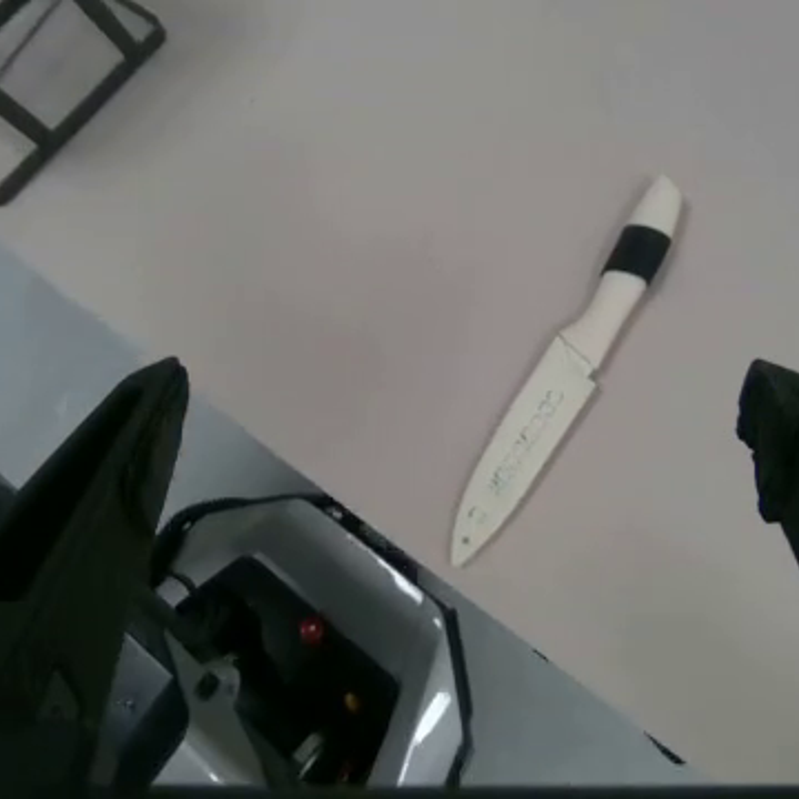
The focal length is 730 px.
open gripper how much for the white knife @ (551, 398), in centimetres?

2.6 cm wide.

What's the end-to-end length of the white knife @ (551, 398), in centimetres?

Approximately 19.1 cm.

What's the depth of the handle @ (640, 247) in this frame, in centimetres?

32.1 cm or so.

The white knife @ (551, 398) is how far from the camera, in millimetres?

Its depth is about 323 mm.

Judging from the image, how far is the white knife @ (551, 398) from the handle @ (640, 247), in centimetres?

It comes to 7.7 cm.

